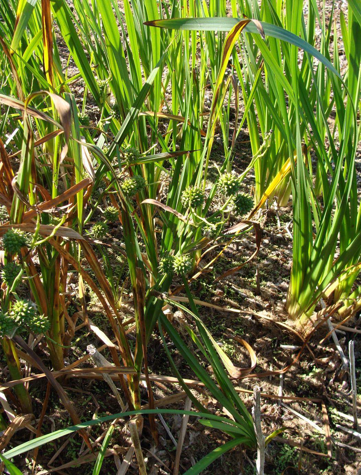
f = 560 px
Guess how far the spot at (239,318) is from the lens. 76.7 centimeters
Tell me the distance from the viewpoint to the long strap-shaped leaf at pixel (95,422). 51.8 centimeters
How much distance separates the camera from the spot at (193,114)? 65.5 centimeters
Quick one: depth of the pale dry stick at pixel (353,383)? 63.8 centimeters
Give an estimate of the distance between the pale dry stick at pixel (353,383) and the long strap-shaped leaf at pixel (95,422). 30.1 centimeters
Please report the distance between the lens and the spot at (210,24). 46.8 centimeters
